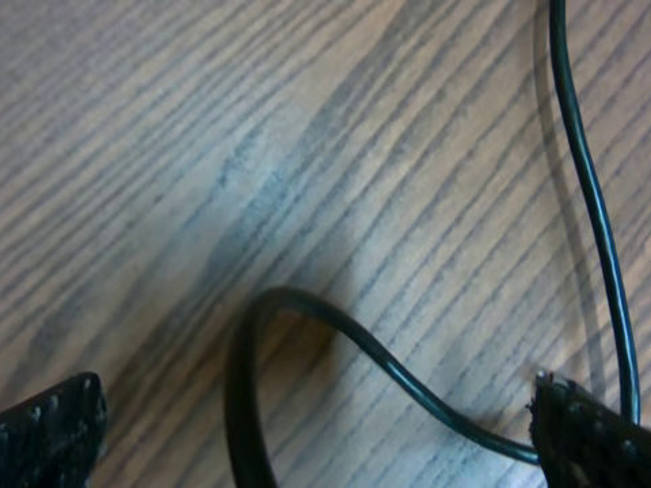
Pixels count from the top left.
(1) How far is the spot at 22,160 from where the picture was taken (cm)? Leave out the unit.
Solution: 12.6
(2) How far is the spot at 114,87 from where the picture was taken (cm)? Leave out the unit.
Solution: 13.1
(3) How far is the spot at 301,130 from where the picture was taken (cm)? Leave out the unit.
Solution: 13.7
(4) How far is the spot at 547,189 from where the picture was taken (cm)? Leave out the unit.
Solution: 14.7
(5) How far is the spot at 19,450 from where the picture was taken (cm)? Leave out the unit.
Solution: 6.9
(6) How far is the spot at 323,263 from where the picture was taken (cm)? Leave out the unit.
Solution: 13.5
